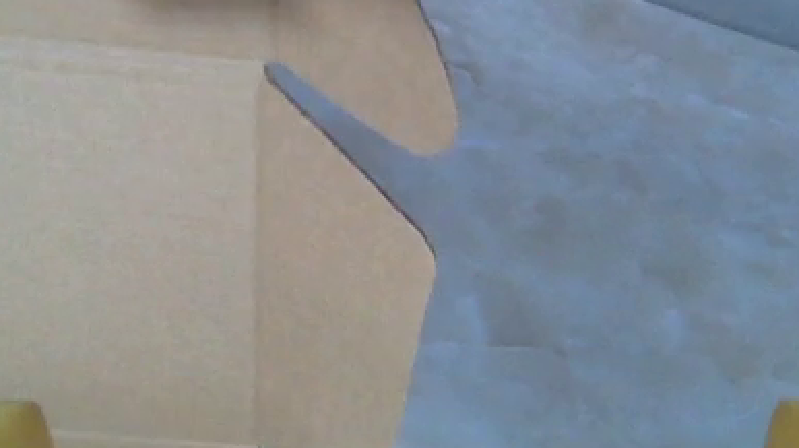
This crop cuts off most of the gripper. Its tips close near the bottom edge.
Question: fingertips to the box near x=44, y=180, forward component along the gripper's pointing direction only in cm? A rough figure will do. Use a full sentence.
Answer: The forward offset of the box near x=44, y=180 from the gripper's fingertips along the gripper's pointing direction is 9 centimetres.

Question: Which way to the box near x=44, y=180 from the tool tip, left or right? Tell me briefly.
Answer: The box near x=44, y=180 is positioned to the gripper's left.

